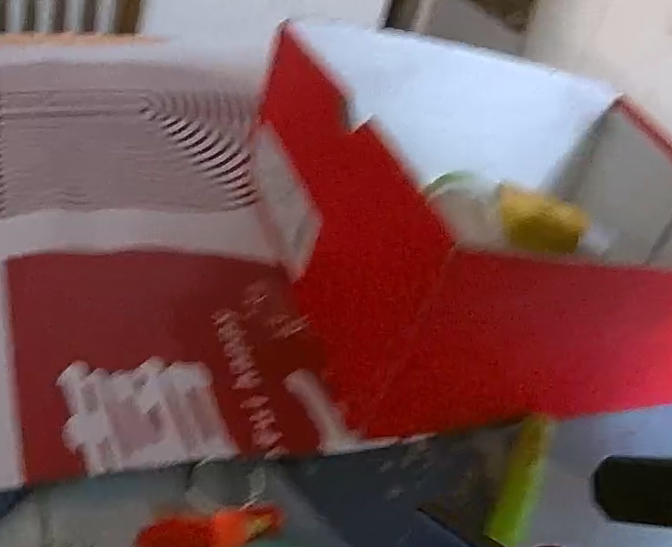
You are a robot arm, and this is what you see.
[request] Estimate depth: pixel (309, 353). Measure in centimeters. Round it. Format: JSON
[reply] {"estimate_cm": 32}
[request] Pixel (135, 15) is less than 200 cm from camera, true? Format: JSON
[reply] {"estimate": true}
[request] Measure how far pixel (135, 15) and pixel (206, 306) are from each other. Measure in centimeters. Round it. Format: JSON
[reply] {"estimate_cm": 100}
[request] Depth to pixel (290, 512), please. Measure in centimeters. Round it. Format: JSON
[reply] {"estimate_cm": 25}
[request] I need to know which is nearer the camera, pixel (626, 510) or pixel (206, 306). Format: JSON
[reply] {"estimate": "pixel (626, 510)"}
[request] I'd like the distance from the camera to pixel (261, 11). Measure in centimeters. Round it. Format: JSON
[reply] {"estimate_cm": 130}
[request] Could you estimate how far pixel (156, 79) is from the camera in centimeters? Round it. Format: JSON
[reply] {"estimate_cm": 50}
